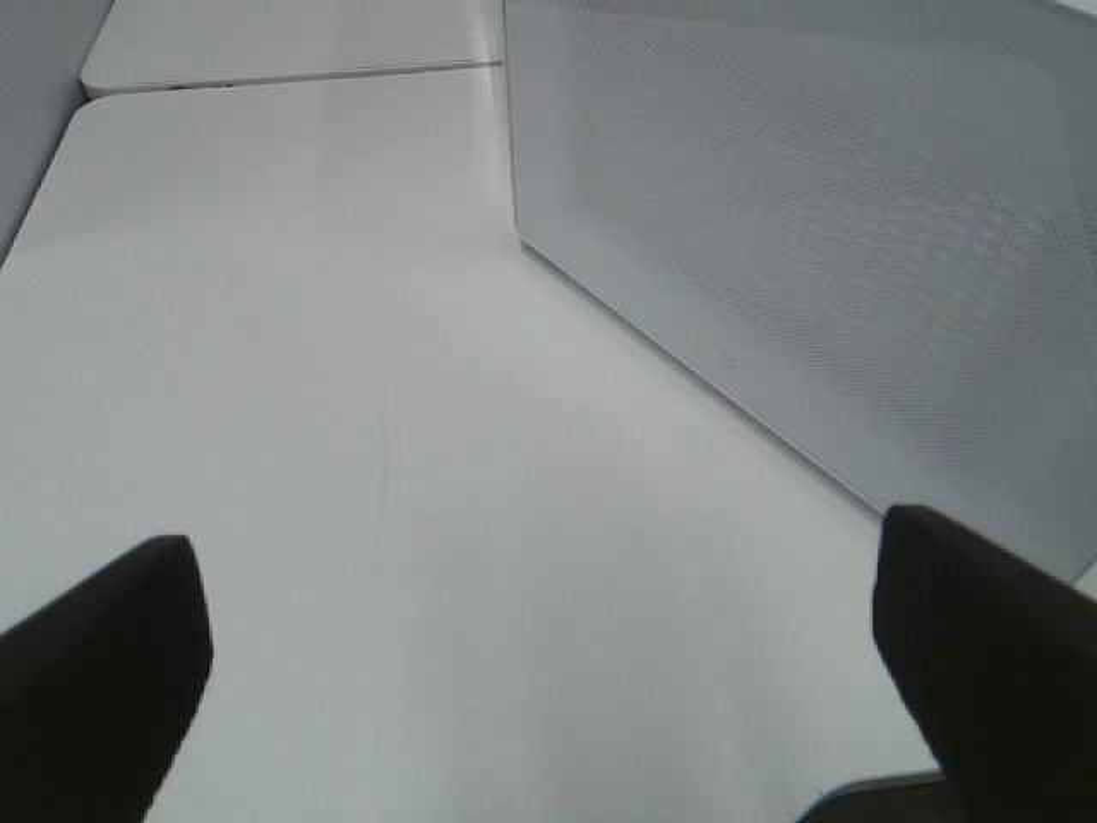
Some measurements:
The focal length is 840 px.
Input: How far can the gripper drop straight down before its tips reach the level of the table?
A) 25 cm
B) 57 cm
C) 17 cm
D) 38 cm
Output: A) 25 cm
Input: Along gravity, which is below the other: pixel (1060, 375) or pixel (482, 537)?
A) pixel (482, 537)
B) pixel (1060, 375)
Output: A) pixel (482, 537)
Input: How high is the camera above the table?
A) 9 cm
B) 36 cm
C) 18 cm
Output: B) 36 cm
